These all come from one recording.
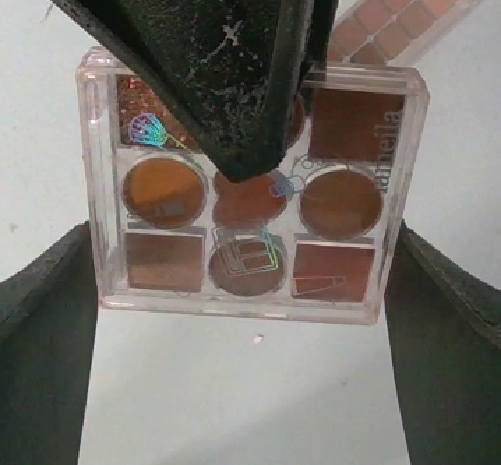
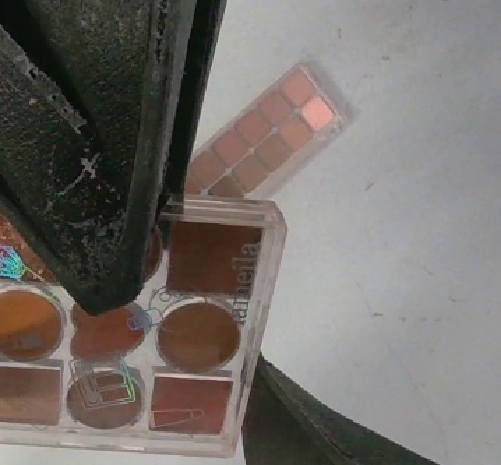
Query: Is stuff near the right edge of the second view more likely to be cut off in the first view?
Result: Yes
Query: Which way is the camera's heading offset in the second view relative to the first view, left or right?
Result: Right
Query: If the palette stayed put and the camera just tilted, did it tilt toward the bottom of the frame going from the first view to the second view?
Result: No
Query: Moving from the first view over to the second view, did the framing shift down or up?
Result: Up
